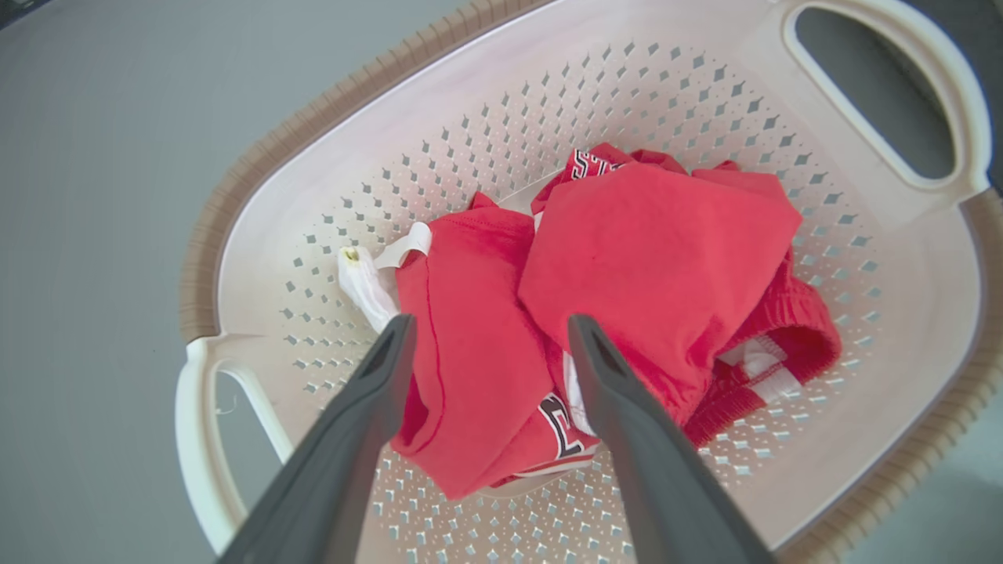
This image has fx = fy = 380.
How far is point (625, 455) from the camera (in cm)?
7.0
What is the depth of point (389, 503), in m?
0.194
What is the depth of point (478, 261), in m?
0.213
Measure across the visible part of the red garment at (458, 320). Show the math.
Actual size ≈ 14.2 cm
Edge pixels: (430, 223), (505, 477)
Size in pixels = √((505 − 430)² + (477 − 223)²) = 265 px
